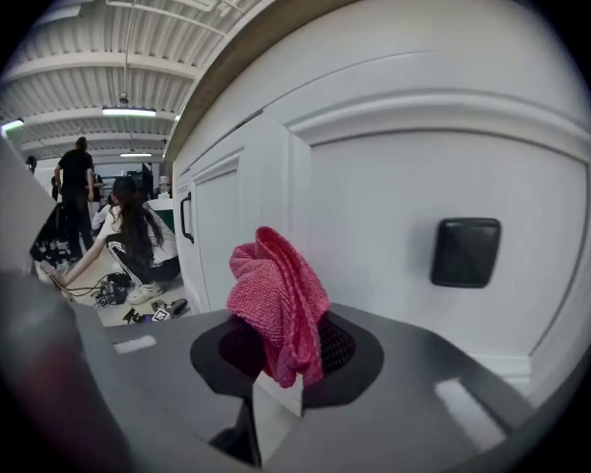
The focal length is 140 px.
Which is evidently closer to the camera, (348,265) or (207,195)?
(348,265)

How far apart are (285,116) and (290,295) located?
128mm

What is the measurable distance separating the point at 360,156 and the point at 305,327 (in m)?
0.097

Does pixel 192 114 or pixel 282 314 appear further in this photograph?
pixel 192 114

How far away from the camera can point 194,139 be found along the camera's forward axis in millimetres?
251

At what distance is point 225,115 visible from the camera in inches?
5.96

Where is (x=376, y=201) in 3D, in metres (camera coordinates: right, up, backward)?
(0.044, 0.019, -0.071)

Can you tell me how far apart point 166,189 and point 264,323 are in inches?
167.06

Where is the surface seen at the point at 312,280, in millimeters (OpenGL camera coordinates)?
(10, -25, -81)

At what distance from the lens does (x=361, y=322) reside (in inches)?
2.63

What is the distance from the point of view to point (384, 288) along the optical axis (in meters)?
0.077

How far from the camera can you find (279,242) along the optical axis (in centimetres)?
9.2

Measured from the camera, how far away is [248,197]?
0.139m

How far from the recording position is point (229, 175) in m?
0.163

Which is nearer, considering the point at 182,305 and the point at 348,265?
the point at 348,265

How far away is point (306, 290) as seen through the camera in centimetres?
7.7

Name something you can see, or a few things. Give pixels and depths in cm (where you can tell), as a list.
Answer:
- square black knob [466,251]
- bunched pink cloth [277,305]: 7.1 cm

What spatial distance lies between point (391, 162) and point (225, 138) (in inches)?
7.70
